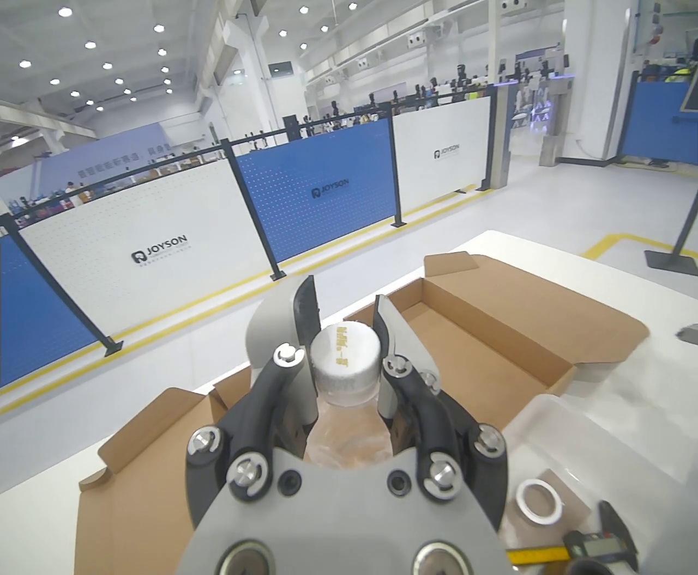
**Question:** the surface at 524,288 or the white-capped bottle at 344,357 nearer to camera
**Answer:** the white-capped bottle at 344,357

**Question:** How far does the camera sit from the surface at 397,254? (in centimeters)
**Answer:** 238 centimeters

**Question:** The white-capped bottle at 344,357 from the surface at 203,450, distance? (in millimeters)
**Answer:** 59 millimeters

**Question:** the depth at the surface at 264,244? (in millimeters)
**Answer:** 2348 millimeters

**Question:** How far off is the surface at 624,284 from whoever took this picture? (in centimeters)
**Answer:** 54 centimeters

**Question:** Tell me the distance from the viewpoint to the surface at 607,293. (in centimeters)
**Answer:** 53 centimeters

